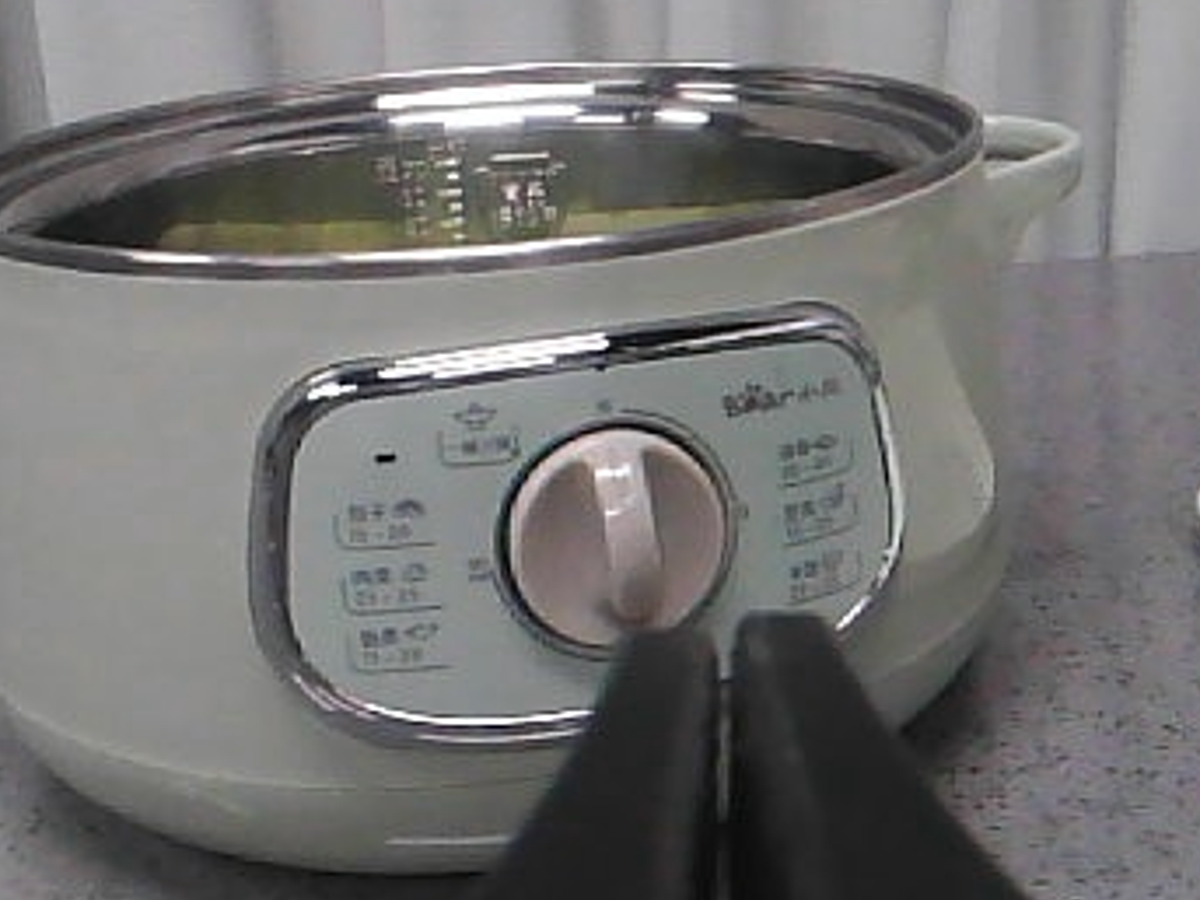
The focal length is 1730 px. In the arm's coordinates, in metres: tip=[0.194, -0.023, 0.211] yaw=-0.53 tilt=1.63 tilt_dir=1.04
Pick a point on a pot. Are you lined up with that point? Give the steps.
Pot: at (152, 586)
Spot straight below the gripper: below the image
Error right in the image ≈ -0.100 m
Error up in the image ≈ 0.180 m
Image right, in the arm's axes = (cos(yaw), sin(yaw)) = (cos(-0.53), sin(-0.53)) = (0.863, -0.506)
Image up, in the arm's axes = (-sin(yaw), cos(yaw)) = (0.506, 0.863)
Move = error right · image right + error up · image up = -0.100 · (0.863, -0.506) + 0.180 · (0.506, 0.863) = (0.005, 0.206) m
Goal = tip + move = (0.194, -0.023) + (0.005, 0.206) = (0.199, 0.183) m
Length of the move = √(0.005² + 0.206²) = 0.206 m
Lined up (within 0.02 m)? 0.206 ≥ 0.02, so no
